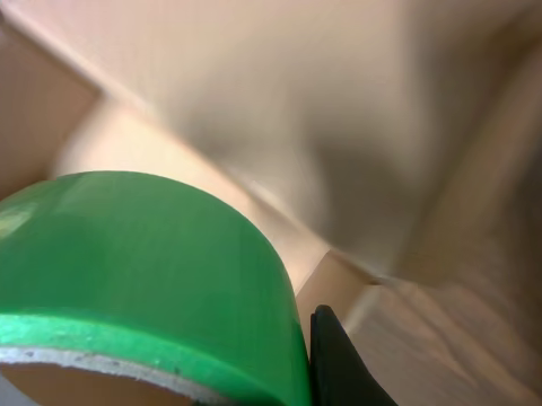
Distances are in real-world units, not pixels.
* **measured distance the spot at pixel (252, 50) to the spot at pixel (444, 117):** 5.4 in
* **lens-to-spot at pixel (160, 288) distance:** 2.5 in
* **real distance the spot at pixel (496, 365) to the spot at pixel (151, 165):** 10.8 in
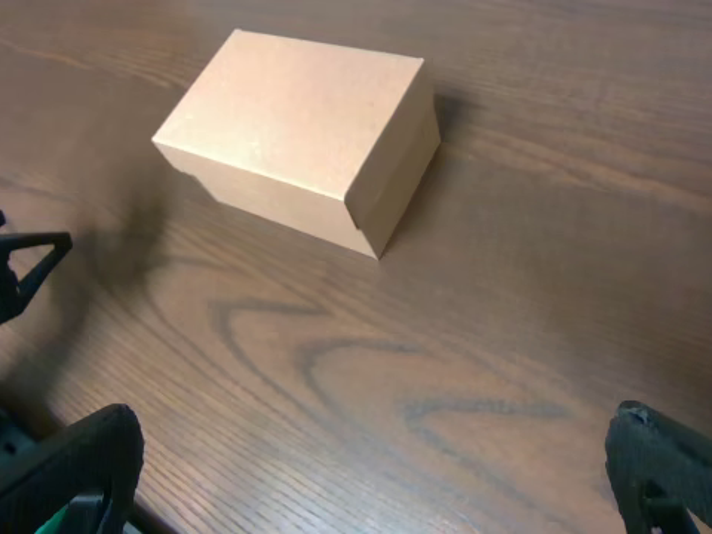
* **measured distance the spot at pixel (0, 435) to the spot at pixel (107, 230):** 8.4 in
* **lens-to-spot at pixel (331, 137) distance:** 13.8 in
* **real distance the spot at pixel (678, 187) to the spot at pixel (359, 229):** 9.9 in
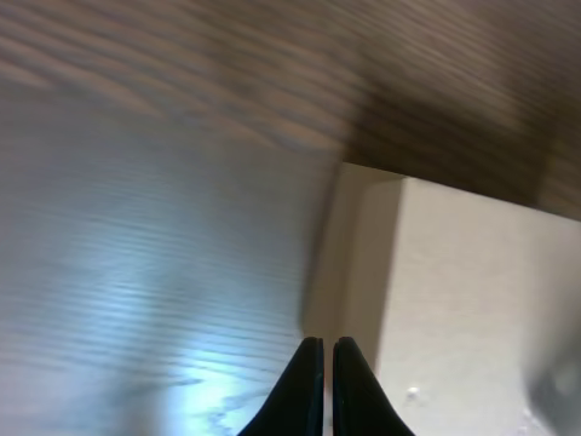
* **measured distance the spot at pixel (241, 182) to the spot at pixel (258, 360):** 5.5 in
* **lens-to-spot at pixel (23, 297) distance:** 10.2 in
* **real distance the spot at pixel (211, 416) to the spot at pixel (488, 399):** 8.3 in
